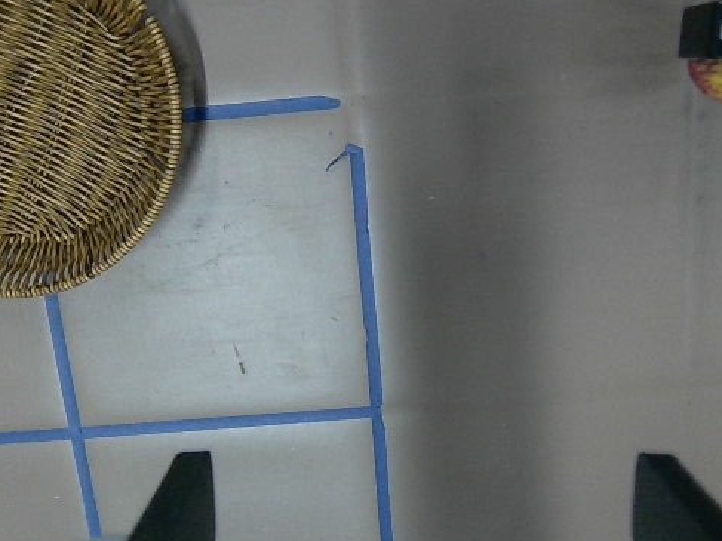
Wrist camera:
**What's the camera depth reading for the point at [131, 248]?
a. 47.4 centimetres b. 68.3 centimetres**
a.

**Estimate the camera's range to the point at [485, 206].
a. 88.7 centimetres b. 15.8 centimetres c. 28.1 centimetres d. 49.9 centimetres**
d.

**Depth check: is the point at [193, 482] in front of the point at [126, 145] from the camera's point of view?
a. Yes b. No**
a.

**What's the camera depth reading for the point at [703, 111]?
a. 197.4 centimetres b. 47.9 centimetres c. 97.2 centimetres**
b.

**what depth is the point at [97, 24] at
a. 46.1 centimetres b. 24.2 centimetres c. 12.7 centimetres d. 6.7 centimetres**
a.

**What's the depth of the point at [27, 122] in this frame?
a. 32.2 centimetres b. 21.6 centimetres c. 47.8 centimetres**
c.

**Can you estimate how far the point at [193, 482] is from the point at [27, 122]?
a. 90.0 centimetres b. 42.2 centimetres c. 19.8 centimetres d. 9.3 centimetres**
b.

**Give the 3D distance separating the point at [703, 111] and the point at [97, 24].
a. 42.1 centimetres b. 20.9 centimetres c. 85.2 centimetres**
a.

